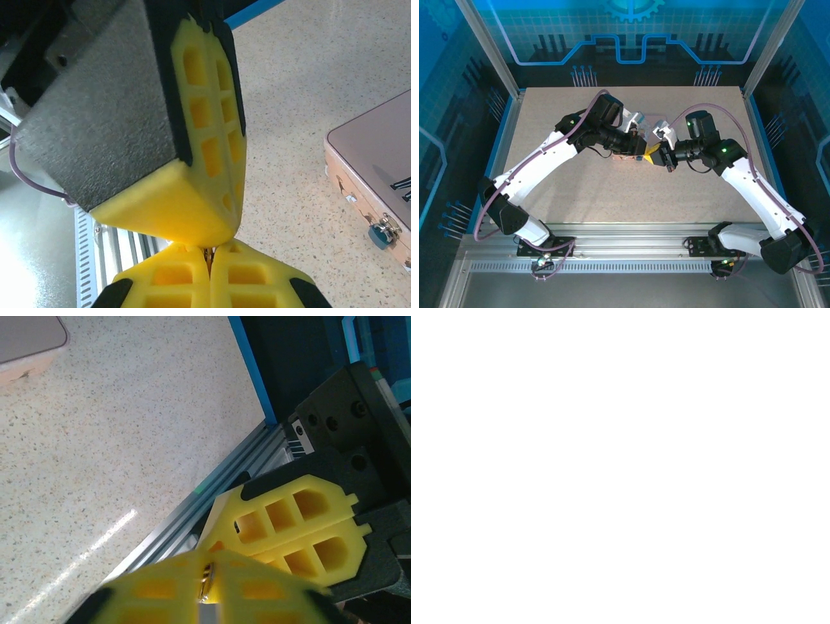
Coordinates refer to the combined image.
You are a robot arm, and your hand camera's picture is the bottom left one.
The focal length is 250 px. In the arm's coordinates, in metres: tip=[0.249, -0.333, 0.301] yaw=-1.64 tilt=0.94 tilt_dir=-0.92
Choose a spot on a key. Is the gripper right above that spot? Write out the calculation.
Key: pixel (206, 578)
Where the gripper would land: (208, 561)
Offset right in the picture ≈ -0.001 m
Offset up in the picture ≈ -0.006 m
Picture right, in the arm's axes = (cos(yaw), sin(yaw)) = (cos(-1.64), sin(-1.64)) = (-0.069, -0.998)
Picture up, in the arm's axes = (-sin(yaw), cos(yaw)) = (0.998, -0.069)
Move = offset right * picture right + offset up * picture up = -0.001 * (-0.069, -0.998) + (-0.006) * (0.998, -0.069) = (-0.006, 0.001) m
Target = tip + move = (0.249, -0.333) + (-0.006, 0.001) = (0.243, -0.332) m
Length of the move = sqrt((-0.006)^2 + 0.001^2) = 0.006 m
Lined up (within 0.02 m)? 0.006 < 0.02, so yes
